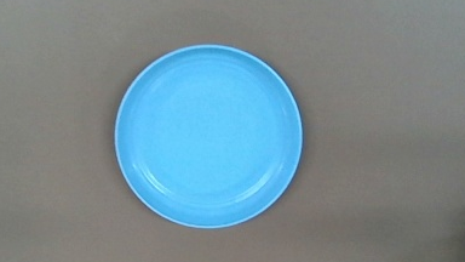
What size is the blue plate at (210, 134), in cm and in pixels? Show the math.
Real span ≈ 19.8 cm
Edge pixels: (115, 136), (300, 136)
Apparent span = 300 - 115 = 185 px
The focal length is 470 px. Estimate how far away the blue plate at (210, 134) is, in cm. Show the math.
Distance = focal length * real span / apparent span = 470 * 19.8 / 185 = 50.3 cm
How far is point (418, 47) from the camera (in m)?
0.478
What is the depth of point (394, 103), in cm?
49.6
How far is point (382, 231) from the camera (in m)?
0.542
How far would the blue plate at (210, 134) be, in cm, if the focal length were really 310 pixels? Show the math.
Distance = focal length * real span / apparent span = 310 * 19.8 / 185 = 33.2 cm
